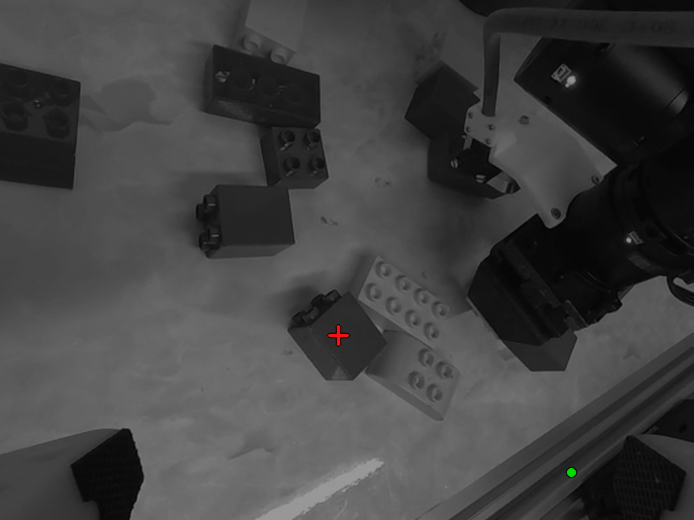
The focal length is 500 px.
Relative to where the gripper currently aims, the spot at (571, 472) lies 0.16 m to the right and 0.24 m down.
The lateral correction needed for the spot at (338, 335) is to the left.
